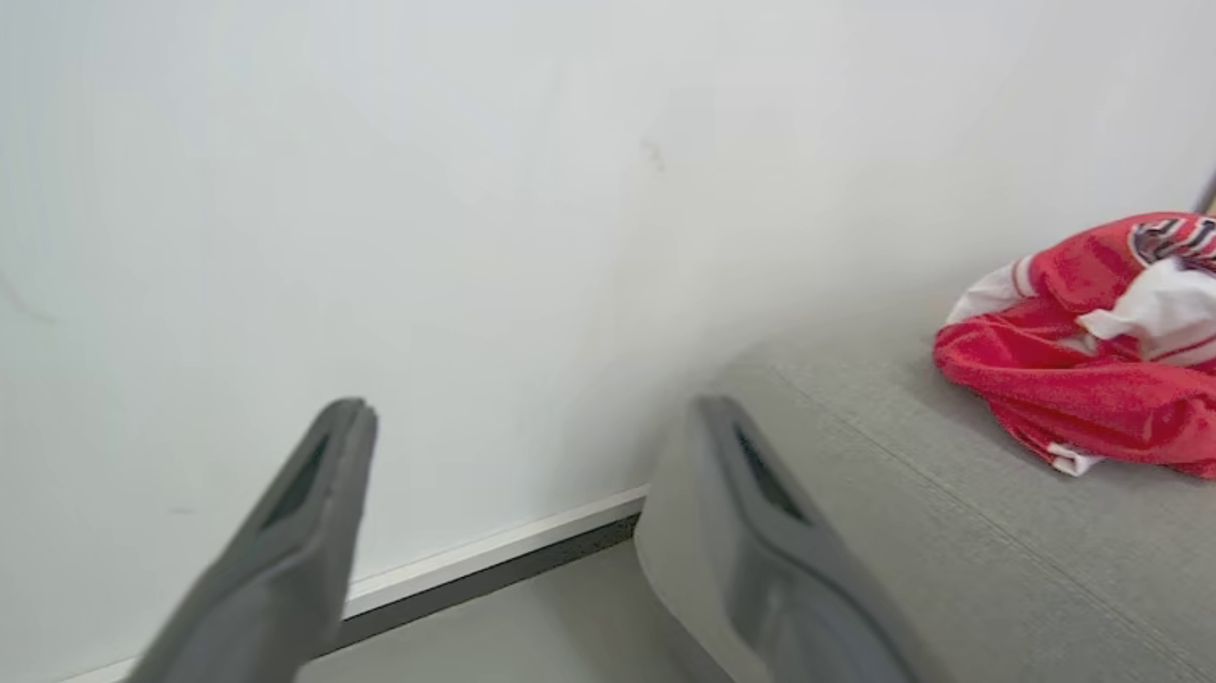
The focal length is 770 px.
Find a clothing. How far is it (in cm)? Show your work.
Pixel: (1093, 336)
Opposite edges: (1118, 458), (1123, 220)
Span in pixels = √((1123 - 1118)² + (458 - 220)²) = 238 px
True span ≈ 14.3 cm
Distance from the camera = focal length · true span / span in pixels = 770 · 14.3 / 238 = 46.3 cm
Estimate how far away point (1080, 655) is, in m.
0.388
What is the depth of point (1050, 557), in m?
0.415
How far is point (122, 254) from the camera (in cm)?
40.8
